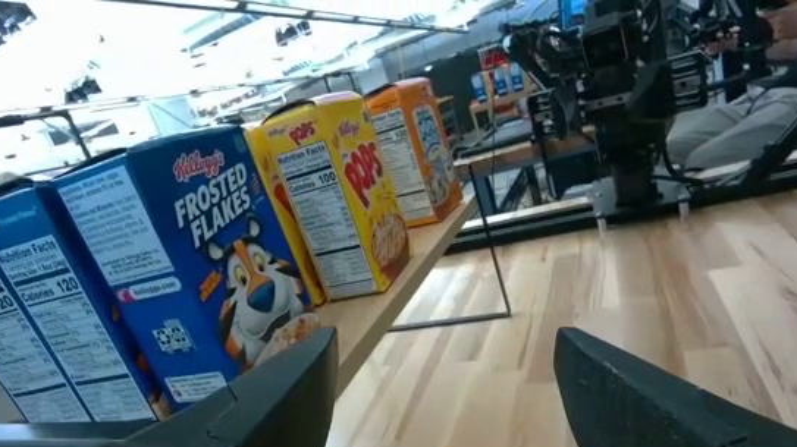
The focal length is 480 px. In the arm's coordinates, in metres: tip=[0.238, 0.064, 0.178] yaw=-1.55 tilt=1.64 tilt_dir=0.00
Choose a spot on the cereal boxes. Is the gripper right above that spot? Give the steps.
Cereal boxes: at (231, 251)
Spot straight below the gripper: below the picture
Error right in the picture ≈ -0.083 m
Error up in the picture ≈ 0.097 m
Picture right, in the arm's axes = (cos(yaw), sin(yaw)) = (cos(-1.55), sin(-1.55)) = (0.021, -1.000)
Picture up, in the arm's axes = (-sin(yaw), cos(yaw)) = (1.000, 0.021)
Move = error right × picture right + error up × picture up = -0.083 × (0.021, -1.000) + 0.097 × (1.000, 0.021) = (0.095, 0.085) m
New position = tip + move = (0.238, 0.064) + (0.095, 0.085) = (0.333, 0.149) m
Length of the move = √(0.095² + 0.085²) = 0.127 m
Lined up (within 0.02 m)? 0.127 ≥ 0.02, so no
